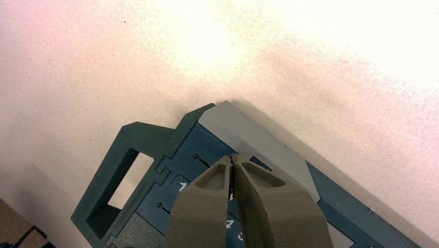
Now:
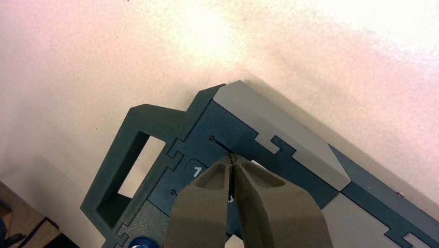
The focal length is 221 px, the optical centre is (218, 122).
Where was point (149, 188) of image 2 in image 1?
[137, 201]
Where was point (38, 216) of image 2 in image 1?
[25, 224]
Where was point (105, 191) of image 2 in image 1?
[96, 202]
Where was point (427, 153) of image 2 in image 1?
[395, 172]
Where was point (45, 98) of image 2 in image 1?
[41, 109]
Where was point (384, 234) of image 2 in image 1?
[350, 247]
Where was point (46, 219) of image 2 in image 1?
[34, 228]
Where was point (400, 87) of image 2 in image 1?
[371, 111]
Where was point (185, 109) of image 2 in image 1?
[174, 127]
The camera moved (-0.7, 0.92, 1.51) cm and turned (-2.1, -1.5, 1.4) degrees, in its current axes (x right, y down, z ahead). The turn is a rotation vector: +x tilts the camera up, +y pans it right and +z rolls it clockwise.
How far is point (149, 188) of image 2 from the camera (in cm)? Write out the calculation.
Same point in image 1: (137, 201)
Lens distortion: small
With the camera's turn undone = (137, 201) rotated by (2.1, 1.5, -1.4) degrees = (146, 193)
Parallax in y = 193 − 188 = 5 px, too small to triangulate
Estimated depth ≈ 17.4 cm
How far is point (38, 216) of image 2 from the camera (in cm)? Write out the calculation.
Same point in image 1: (25, 224)
Lens distortion: small
With the camera's turn undone = (25, 224) rotated by (2.1, 1.5, -1.4) degrees = (40, 217)
Parallax in x = 40 − 38 = 2 px, too small to triangulate
Estimated depth ≈ 35.6 cm
